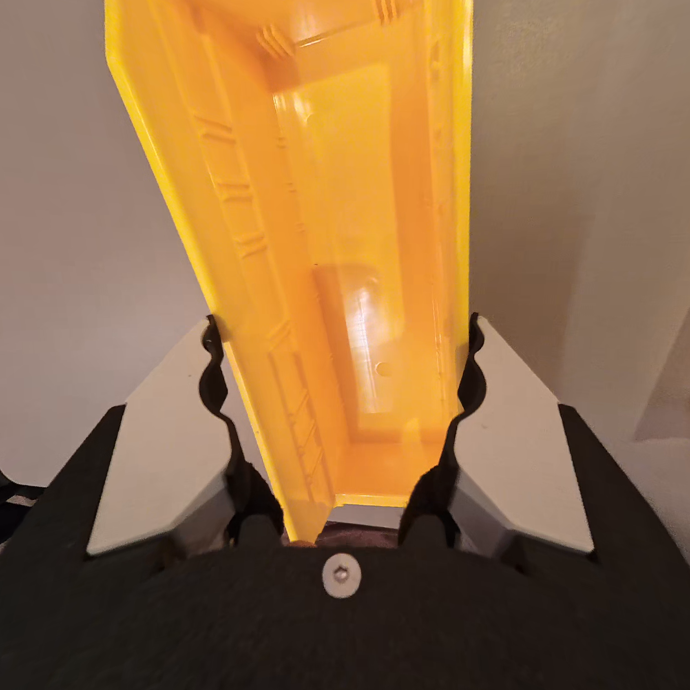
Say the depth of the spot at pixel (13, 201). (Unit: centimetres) 30.9 centimetres
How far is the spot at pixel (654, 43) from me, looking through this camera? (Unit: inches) 7.1 inches
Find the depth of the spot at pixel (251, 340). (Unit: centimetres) 15.3 centimetres
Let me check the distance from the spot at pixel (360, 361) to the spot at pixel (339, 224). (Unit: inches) 4.0 inches
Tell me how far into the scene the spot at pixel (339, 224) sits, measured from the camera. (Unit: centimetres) 20.7 centimetres
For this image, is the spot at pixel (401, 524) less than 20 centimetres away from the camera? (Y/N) Y
